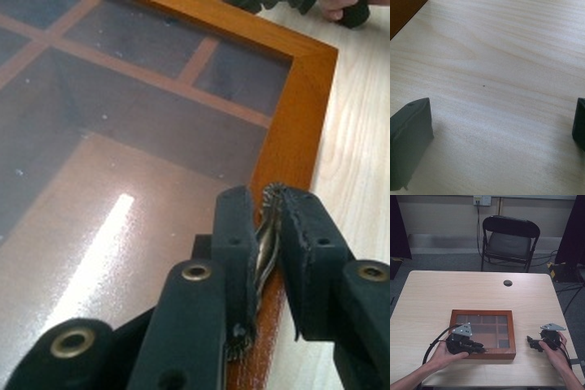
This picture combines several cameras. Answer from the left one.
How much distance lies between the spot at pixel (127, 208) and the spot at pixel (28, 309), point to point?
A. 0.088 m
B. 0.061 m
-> B
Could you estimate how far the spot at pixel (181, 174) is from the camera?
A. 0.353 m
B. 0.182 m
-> B
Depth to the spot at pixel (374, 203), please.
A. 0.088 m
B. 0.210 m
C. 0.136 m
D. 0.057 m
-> B
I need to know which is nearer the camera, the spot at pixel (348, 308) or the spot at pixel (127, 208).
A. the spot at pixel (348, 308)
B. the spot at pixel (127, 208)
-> A
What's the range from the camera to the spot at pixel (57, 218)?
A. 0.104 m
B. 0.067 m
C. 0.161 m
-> C
